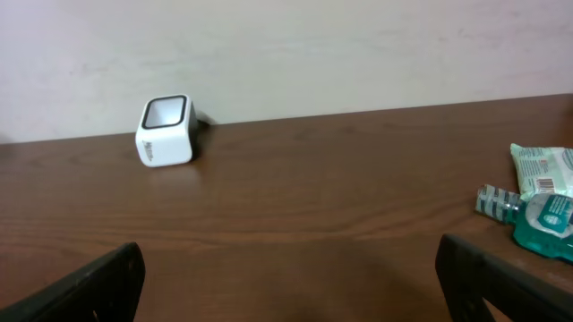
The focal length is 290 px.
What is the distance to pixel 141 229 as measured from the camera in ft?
1.197

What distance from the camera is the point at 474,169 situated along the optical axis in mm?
397

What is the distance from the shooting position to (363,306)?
251 millimetres

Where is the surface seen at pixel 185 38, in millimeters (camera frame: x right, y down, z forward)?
(-179, -222, 526)

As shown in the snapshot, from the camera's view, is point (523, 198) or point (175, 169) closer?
point (523, 198)

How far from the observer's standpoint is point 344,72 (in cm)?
55.7

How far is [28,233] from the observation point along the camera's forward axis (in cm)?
37.9

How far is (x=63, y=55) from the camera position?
54.9 cm

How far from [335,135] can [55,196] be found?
0.466 m

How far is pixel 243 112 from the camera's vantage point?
60.1 centimetres

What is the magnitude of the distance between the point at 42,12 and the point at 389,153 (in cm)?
64.8

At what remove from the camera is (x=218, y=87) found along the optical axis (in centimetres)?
57.2

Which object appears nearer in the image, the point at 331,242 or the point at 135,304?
the point at 135,304

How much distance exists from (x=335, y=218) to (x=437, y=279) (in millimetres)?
121

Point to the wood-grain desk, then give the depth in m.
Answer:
[304,206], 0.370 m

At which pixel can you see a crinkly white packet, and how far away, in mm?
(543, 170), 341 mm

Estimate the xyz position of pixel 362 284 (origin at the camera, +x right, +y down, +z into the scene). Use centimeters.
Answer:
(7.3, 11.6, 26.9)

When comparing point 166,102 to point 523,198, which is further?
point 166,102

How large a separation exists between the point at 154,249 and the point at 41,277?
0.121 meters
